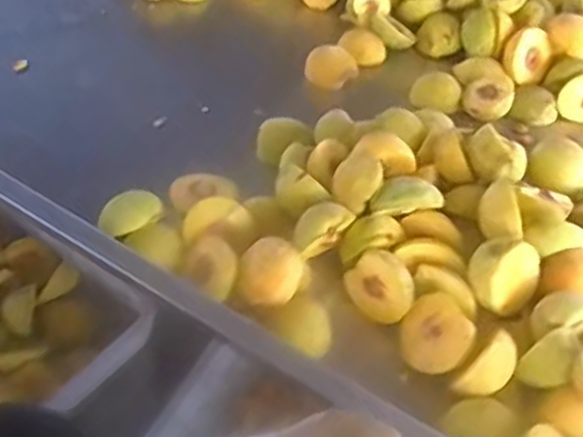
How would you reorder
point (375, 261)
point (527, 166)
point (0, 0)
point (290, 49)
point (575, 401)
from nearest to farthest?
point (575, 401)
point (375, 261)
point (527, 166)
point (0, 0)
point (290, 49)

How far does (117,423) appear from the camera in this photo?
71.5cm

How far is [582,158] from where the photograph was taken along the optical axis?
69.2 centimetres

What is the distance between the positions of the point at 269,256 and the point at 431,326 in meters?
0.139

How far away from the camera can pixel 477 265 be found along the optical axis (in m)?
0.574

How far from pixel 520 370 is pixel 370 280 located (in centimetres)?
13.5

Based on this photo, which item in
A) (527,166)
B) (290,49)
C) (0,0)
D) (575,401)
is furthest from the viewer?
(290,49)

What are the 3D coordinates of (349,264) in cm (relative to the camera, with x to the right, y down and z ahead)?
(4.9, 3.9, 59.6)

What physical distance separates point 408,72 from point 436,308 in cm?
41.2

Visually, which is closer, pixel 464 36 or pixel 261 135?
pixel 261 135

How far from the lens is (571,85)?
2.683ft

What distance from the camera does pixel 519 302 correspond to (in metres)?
0.586

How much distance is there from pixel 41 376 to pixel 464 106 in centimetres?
54.7

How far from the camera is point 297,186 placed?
2.020ft

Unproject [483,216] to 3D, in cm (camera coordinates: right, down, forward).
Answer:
(16.5, -0.2, 60.9)

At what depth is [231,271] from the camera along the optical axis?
0.566 metres

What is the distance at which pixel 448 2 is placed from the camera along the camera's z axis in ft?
3.010

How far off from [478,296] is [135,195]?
302mm

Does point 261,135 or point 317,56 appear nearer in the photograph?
point 261,135

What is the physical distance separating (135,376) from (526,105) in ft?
1.736

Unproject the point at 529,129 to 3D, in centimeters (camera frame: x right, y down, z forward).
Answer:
(27.1, -10.1, 80.4)

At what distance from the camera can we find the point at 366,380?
2.047ft

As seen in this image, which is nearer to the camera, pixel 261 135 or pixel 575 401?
pixel 575 401
